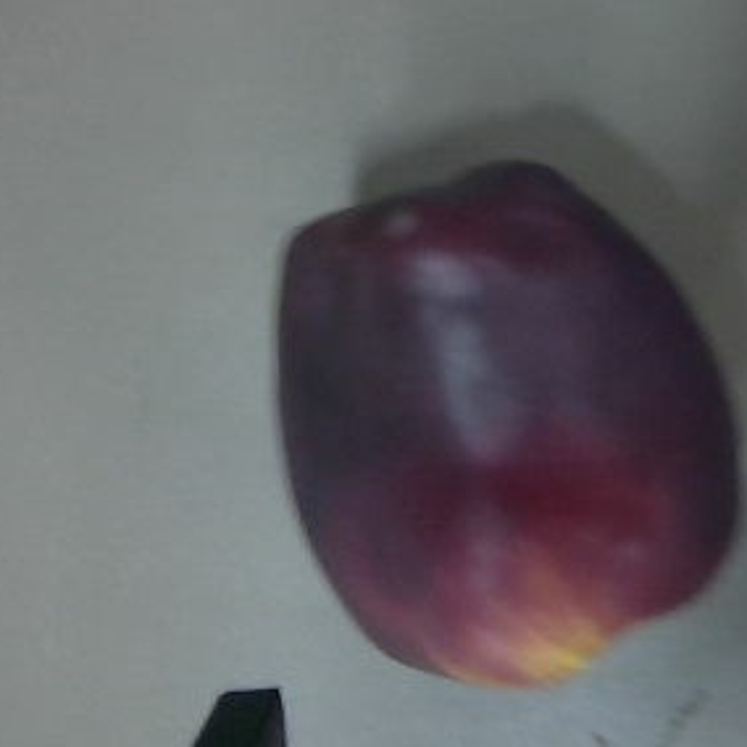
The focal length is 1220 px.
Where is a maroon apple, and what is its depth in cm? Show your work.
Location: (506, 427)
Endpoints: (430, 188), (578, 665)
Span in the image = sqrt((578 - 430)**2 + (665 - 188)**2) = 499 px
True span ~ 8.6 cm
Distance from the camera = focal length * true span / span in the image = 1220 * 8.6 / 499 = 21.0 cm
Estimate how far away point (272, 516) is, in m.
0.250
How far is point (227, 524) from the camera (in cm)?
25.2
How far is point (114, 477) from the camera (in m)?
0.252
